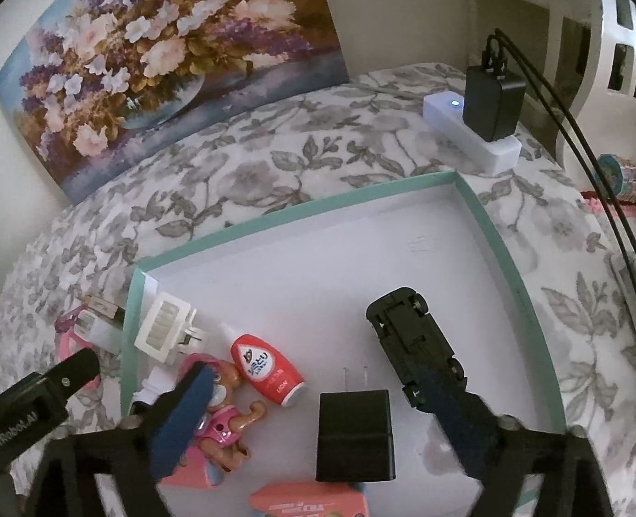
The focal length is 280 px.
Operator: From this vantage point, how far off is the red bottle located at (266, 369) (cm)? Number only.
Robot: 15.8
Operator: how far the red bottle located at (266, 369) from the big teal tray located at (513, 282)
I need it in cm. Number only.
Robot: 16.8
Operator: Kindly provide the distance between the black charger located at (355, 436) and the spot at pixel (222, 133). I need it in cm. Number only.
Robot: 39.7
Operator: The spot at pixel (506, 313) and the spot at pixel (419, 243): distance (cm)? Number only.
Robot: 8.3
Operator: does the black charger located at (355, 436) exceed 30 centimeters in distance from the camera
Robot: No.
Operator: In this picture, how far from the camera is the big teal tray located at (513, 282) (cm)? Number only.
Robot: 15.1
Operator: Looking at this photo, what's the depth of the spot at pixel (222, 133) (cm)? Number only.
Robot: 36.5
